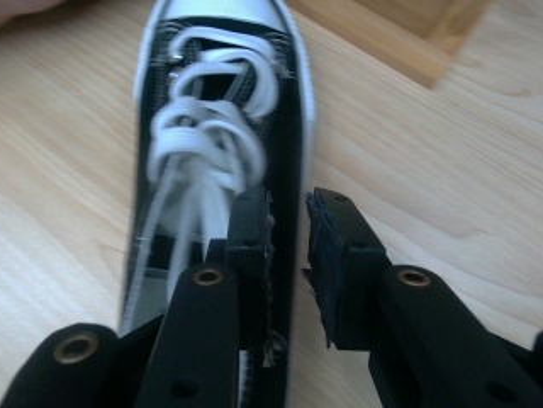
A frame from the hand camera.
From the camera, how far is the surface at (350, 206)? 9.6 centimeters
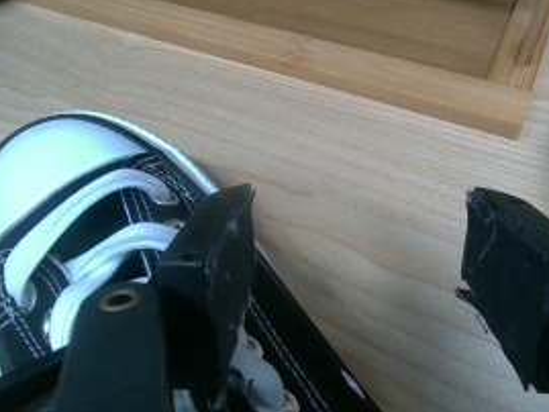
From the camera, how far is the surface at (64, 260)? 13.3 centimeters
